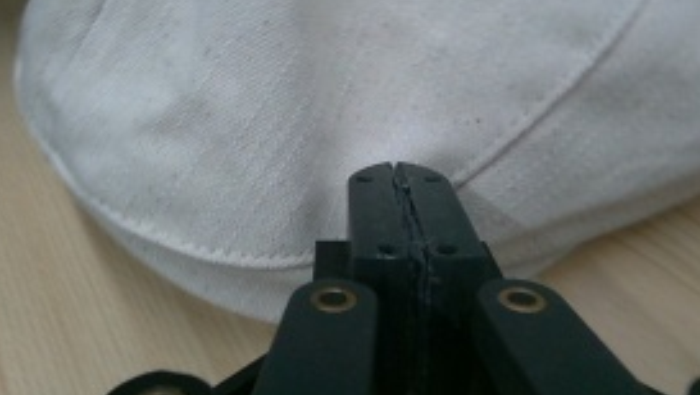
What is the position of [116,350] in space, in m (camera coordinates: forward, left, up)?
(0.132, 0.055, -0.036)

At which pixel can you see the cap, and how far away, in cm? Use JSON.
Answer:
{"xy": [342, 47], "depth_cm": 13.2}

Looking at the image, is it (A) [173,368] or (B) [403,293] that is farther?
(A) [173,368]

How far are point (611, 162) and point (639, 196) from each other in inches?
0.42

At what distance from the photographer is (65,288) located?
0.14 metres

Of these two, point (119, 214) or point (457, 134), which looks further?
point (119, 214)

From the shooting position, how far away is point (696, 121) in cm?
12.2

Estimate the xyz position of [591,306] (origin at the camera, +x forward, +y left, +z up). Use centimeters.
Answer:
(11.8, -5.1, -2.3)

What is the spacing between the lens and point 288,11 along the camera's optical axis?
0.422 feet

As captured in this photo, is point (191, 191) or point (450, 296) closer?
point (450, 296)

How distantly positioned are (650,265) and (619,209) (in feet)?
0.04

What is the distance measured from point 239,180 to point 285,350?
0.07 m

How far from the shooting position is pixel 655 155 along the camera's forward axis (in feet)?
0.40

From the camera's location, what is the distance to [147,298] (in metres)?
0.14

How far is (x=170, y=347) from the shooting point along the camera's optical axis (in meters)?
0.13

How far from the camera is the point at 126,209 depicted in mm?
131

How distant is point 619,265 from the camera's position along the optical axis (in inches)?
4.79

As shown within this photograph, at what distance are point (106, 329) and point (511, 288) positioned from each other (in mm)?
103
